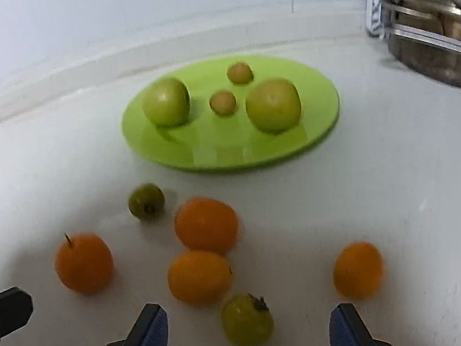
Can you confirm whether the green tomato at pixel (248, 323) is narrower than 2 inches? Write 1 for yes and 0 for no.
1
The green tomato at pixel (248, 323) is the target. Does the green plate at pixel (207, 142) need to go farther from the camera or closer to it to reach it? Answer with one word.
Closer
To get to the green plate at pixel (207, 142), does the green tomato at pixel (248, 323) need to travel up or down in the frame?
Up
